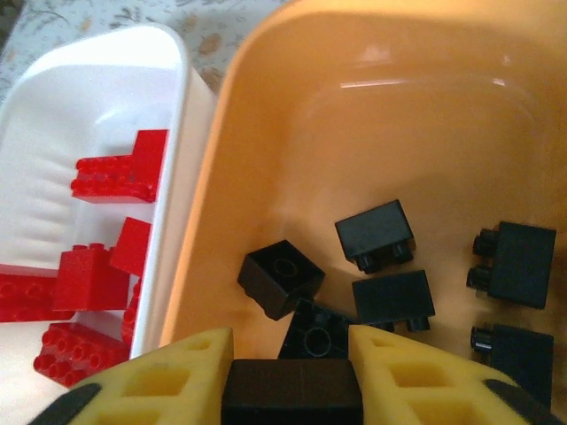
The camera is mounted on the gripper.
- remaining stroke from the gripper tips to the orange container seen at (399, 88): 141 mm
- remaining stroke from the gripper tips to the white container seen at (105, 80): 204 mm
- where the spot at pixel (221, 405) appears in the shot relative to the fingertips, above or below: below
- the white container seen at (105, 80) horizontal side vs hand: left
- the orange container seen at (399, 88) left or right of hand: right
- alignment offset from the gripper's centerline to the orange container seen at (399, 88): 66 mm to the right, then 52 mm up
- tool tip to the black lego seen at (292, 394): 20 mm
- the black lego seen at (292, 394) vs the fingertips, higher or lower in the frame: lower
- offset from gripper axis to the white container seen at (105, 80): 134 mm to the left, then 53 mm up
